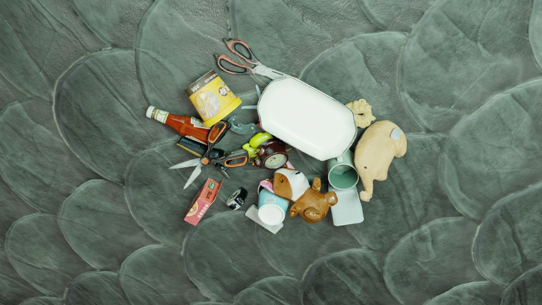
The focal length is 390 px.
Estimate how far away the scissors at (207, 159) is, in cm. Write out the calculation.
Opposite edges: (170, 169), (229, 123)
Actual size across the line of sight ≈ 20.9 cm
Size in pixels = √((229 - 170)² + (169 - 123)²) = 75 px
Depth = focal length · actual size / size in pixels = 390 · 20.9 / 75 = 108.7 cm
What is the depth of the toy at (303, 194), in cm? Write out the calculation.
Opposite edges: (276, 170), (325, 216)
Actual size across the line of sight ≈ 19.0 cm
Size in pixels = √((325 - 276)² + (216 - 170)²) = 67 px
Depth = focal length · actual size / size in pixels = 390 · 19.0 / 67 = 110.6 cm
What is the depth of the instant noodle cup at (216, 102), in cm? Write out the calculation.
Opposite edges: (197, 79), (226, 116)
Actual size across the line of sight ≈ 12.3 cm
Size in pixels = √((226 - 197)² + (116 - 79)²) = 47 px
Depth = focal length · actual size / size in pixels = 390 · 12.3 / 47 = 102.1 cm
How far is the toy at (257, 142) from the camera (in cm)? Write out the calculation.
Opposite edges: (248, 157), (272, 135)
Actual size across the line of sight ≈ 9.2 cm
Size in pixels = √((272 - 248)² + (157 - 135)²) = 33 px
Depth = focal length · actual size / size in pixels = 390 · 9.2 / 33 = 108.7 cm
